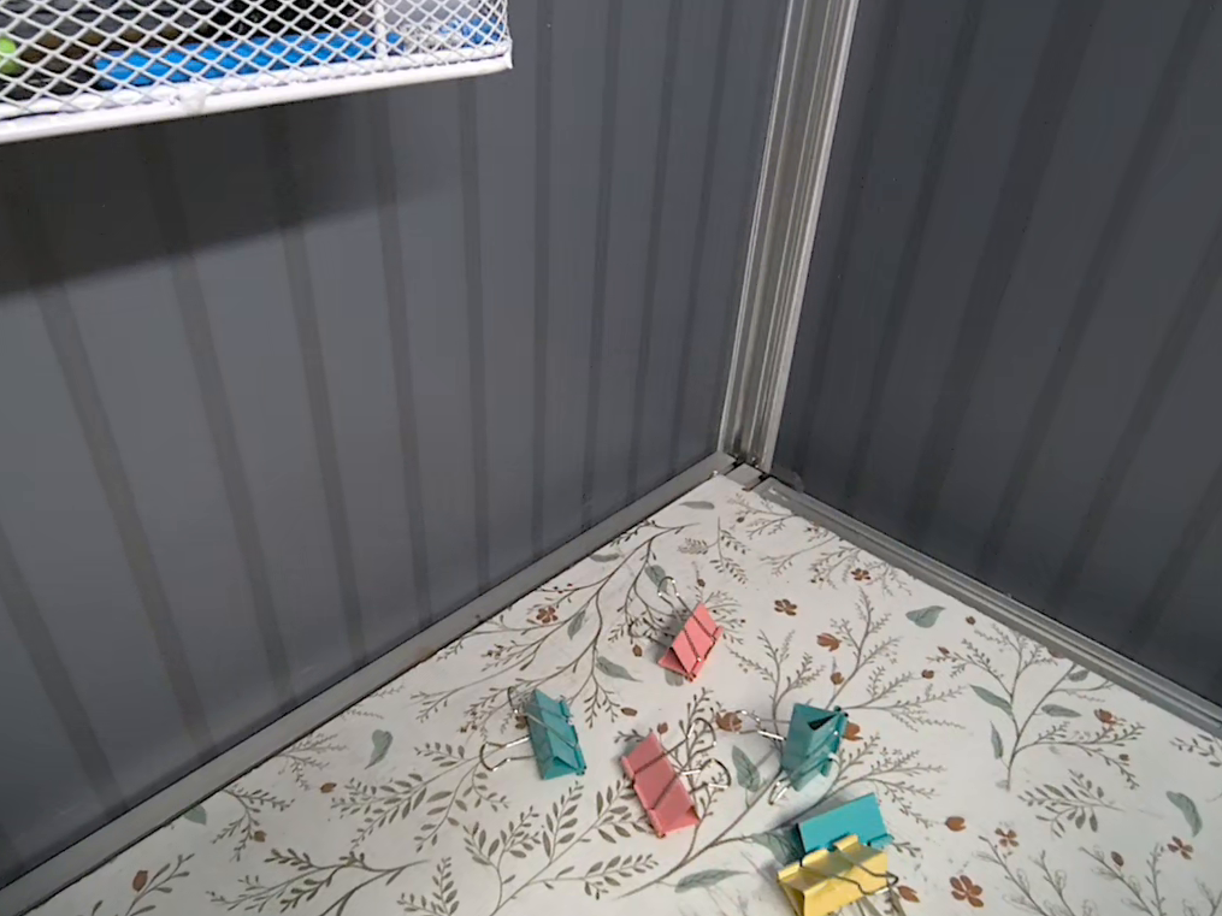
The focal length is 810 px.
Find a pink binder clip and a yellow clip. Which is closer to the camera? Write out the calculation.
Pink binder clip: at (651, 772), depth ≈ 46.9 cm
Yellow clip: at (844, 873), depth ≈ 40.5 cm
Comparison: 40.5 < 46.9
Answer: yellow clip
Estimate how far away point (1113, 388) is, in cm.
55.7
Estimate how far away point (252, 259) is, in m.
0.394
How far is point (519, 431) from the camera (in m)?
0.584
